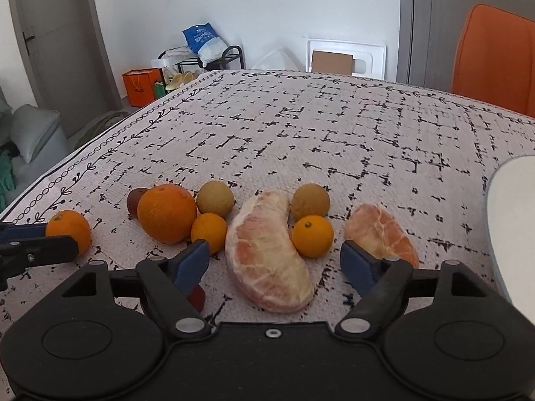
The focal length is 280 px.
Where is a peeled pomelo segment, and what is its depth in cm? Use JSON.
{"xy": [266, 266], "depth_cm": 13.8}
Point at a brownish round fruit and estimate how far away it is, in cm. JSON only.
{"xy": [310, 199], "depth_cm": 17.6}
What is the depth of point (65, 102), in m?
1.91
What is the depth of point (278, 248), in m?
0.15
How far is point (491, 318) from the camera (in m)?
0.05
